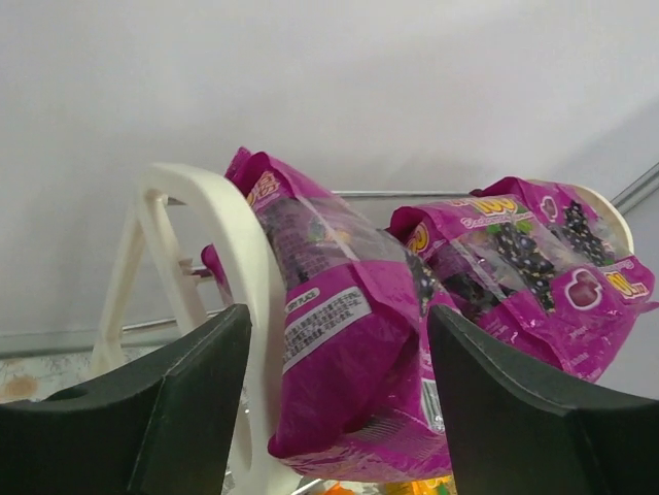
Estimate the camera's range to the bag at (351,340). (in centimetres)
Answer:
approximately 15.1cm
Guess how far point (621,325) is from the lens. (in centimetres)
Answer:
approximately 29.5cm
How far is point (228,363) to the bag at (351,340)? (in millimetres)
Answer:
approximately 48mm
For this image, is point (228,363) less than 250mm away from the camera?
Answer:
yes
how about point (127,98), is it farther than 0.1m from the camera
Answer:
yes
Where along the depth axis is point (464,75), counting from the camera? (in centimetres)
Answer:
approximately 42.8cm
